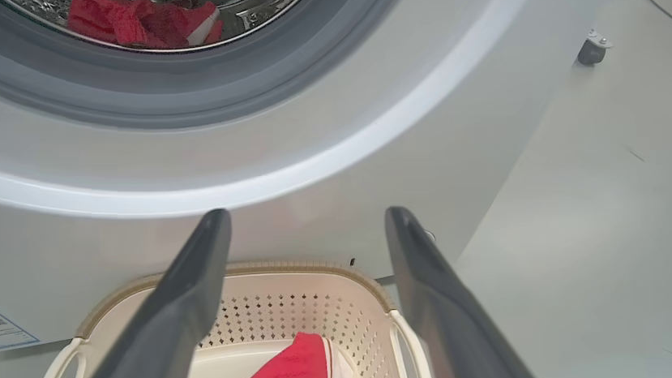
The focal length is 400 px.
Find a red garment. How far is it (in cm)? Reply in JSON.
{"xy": [124, 21], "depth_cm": 28.1}
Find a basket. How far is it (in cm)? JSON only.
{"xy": [283, 299], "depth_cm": 37.5}
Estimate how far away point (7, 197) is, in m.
0.257
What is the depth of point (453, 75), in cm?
26.4
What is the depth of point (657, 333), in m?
0.445
